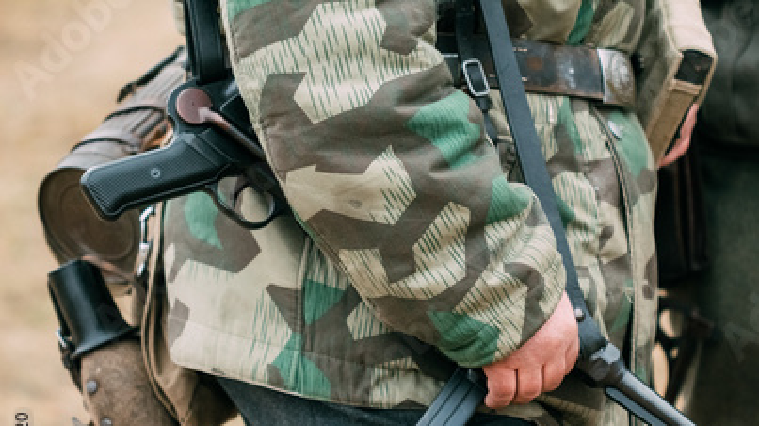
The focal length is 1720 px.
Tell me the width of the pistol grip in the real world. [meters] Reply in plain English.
I'd put it at 0.04m.

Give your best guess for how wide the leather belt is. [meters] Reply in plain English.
About 0.04m, judging by the image.

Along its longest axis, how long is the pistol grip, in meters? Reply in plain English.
It's 0.13m long.

